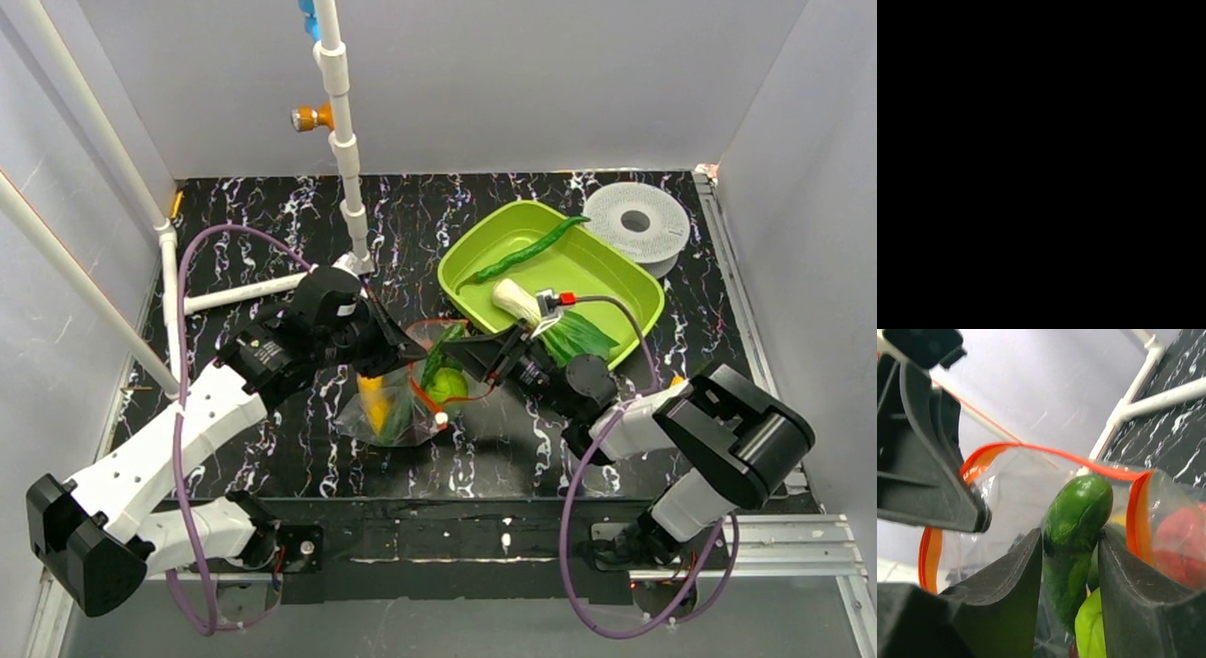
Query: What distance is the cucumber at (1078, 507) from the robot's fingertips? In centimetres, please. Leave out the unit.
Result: 3.5
